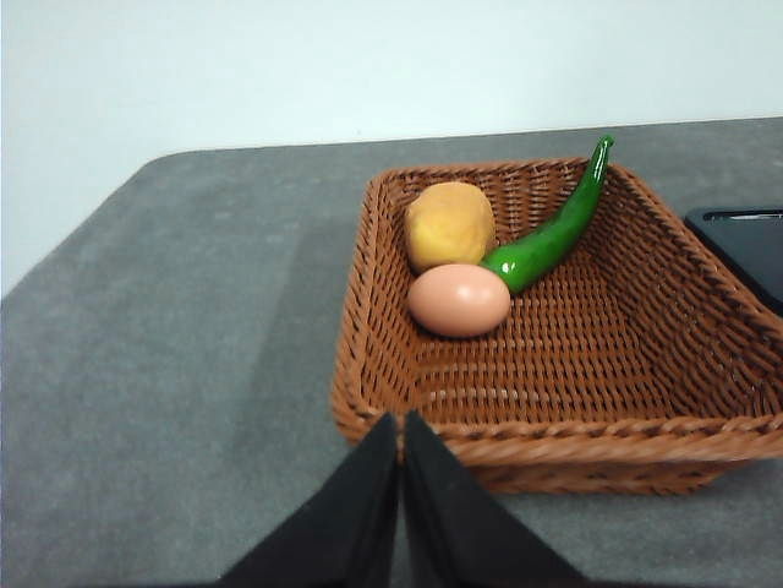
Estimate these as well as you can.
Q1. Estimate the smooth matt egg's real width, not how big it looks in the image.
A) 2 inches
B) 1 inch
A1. A

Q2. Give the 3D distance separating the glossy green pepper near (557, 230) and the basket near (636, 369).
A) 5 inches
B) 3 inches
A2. A

